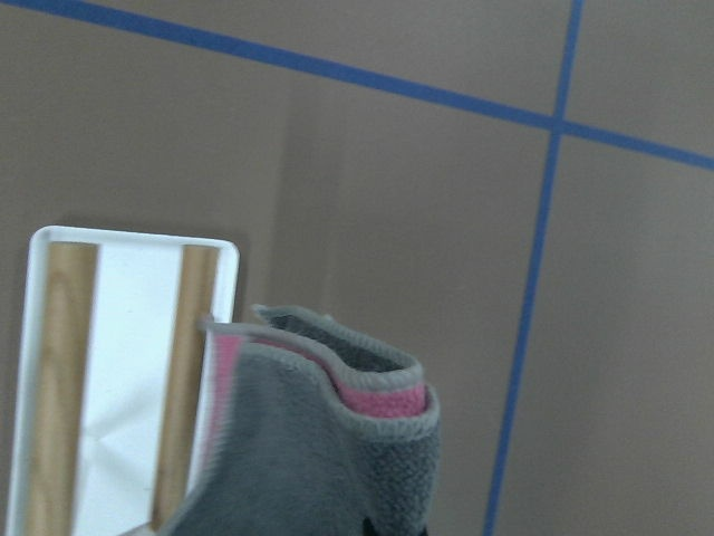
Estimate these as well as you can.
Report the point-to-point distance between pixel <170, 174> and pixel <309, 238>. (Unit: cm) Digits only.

8.8

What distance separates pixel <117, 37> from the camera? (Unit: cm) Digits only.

27.5

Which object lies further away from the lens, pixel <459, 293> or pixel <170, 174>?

pixel <459, 293>

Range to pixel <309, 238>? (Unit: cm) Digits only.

32.3

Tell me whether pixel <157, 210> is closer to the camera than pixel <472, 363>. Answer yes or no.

Yes

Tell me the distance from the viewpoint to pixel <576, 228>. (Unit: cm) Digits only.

39.3

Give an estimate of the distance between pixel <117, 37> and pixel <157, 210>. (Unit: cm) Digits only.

9.3

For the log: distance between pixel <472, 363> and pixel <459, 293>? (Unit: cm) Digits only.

5.3

